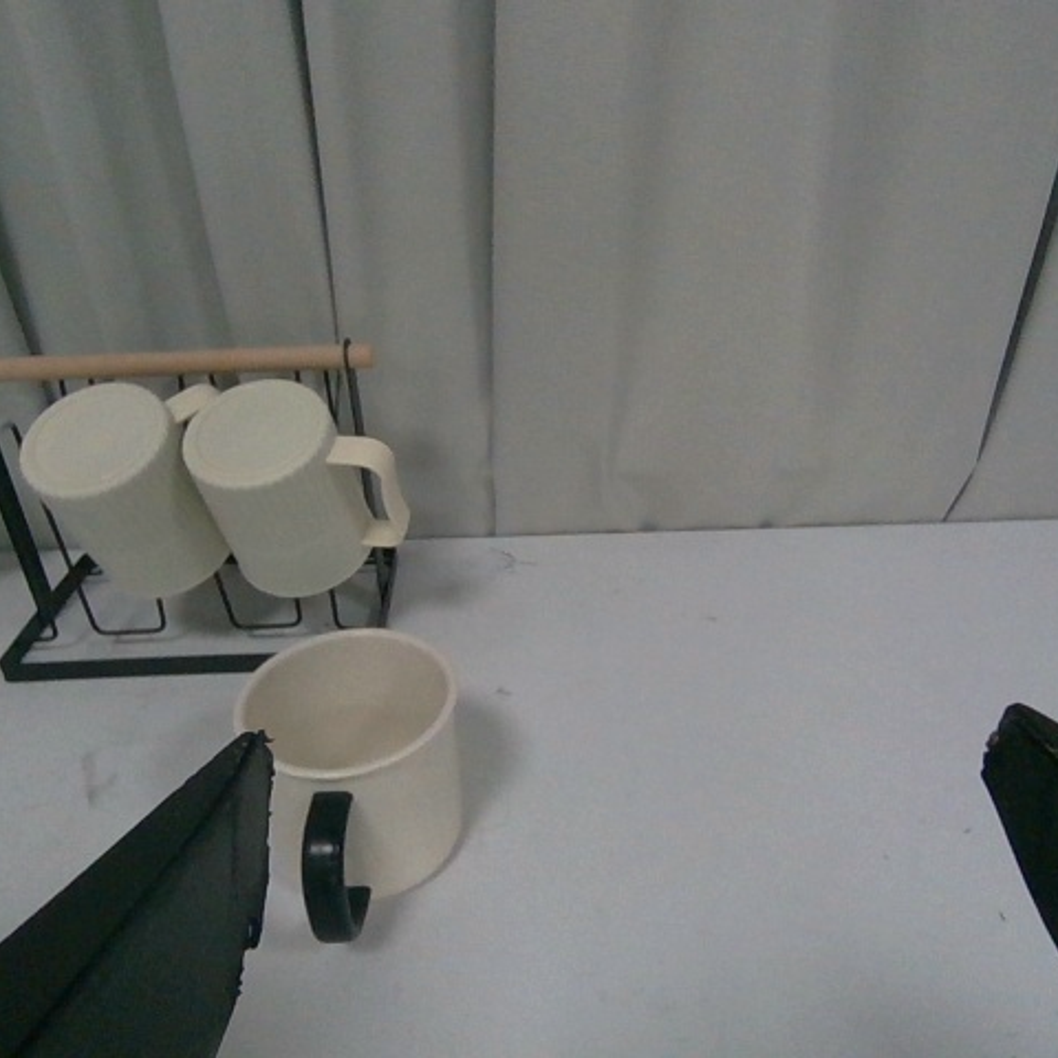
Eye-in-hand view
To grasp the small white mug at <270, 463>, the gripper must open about 9.1cm.
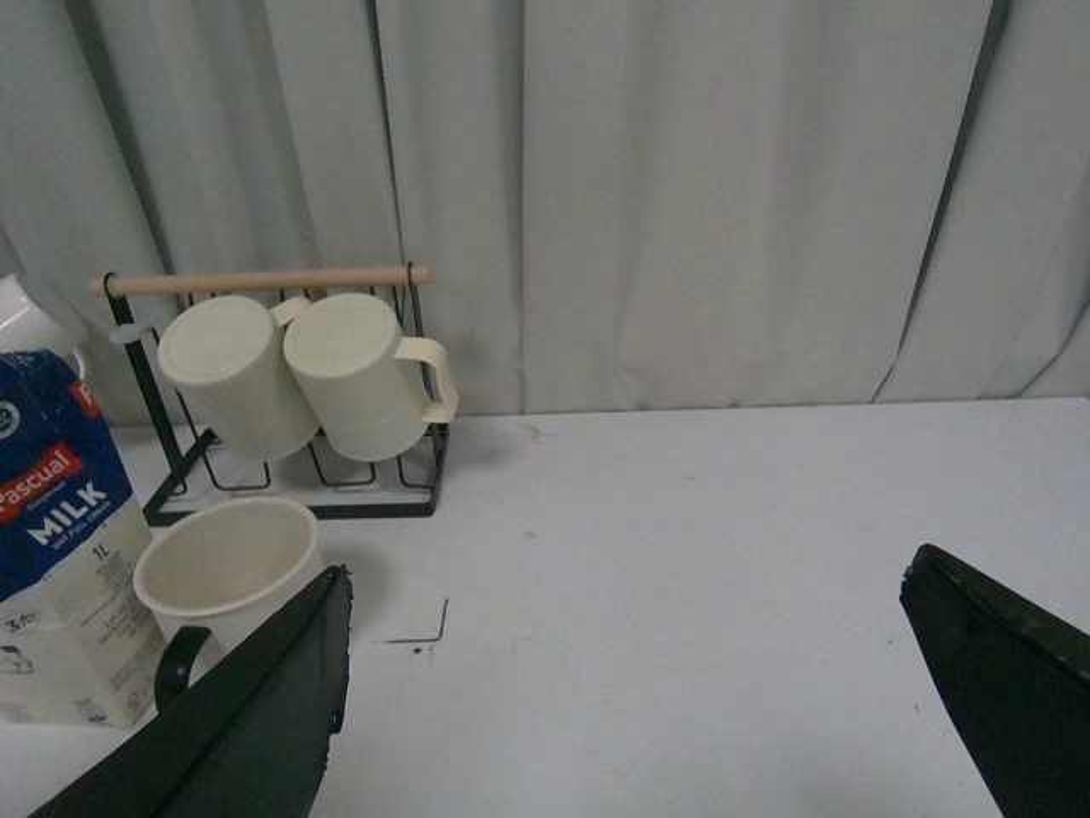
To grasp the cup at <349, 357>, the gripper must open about 9.0cm.
